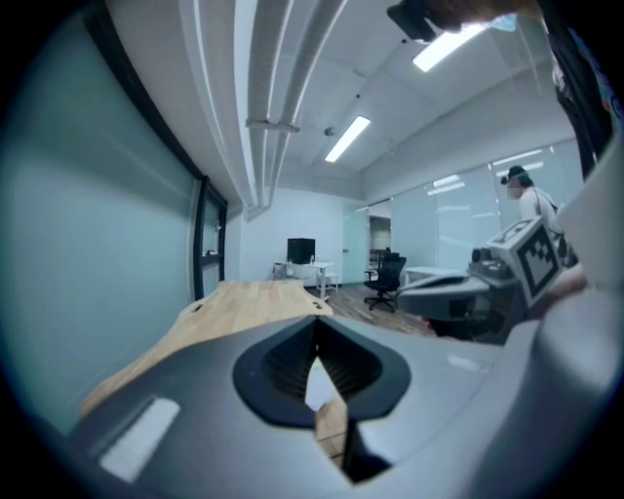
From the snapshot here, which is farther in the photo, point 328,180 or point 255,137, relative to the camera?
point 328,180

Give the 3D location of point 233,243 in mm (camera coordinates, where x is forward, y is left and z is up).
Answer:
(2190, 1301, 35)

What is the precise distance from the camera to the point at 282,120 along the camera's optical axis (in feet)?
2.93

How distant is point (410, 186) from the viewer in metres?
2.81

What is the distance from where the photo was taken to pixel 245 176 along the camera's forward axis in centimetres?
181.4

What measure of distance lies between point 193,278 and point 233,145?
1355 mm

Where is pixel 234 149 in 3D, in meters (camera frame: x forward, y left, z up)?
(1.188, 0.784, 0.943)

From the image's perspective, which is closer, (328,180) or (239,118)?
(239,118)

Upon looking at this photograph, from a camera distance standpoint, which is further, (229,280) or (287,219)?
(287,219)

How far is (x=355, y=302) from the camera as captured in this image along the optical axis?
2.84 metres

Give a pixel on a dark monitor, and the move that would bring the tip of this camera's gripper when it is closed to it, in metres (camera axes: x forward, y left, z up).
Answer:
(300, 250), offset (2.570, 0.256, -0.051)

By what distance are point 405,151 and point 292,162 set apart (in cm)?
286.1

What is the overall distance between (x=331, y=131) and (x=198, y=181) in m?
2.14

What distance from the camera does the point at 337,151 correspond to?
2.52 metres

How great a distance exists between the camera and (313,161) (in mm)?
3826

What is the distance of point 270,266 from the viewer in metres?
3.36

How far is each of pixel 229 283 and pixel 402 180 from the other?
3.88 meters

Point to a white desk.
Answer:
(314,268)

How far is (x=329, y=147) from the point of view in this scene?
3.11m

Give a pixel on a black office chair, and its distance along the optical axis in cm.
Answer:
(389, 284), 252.4 cm
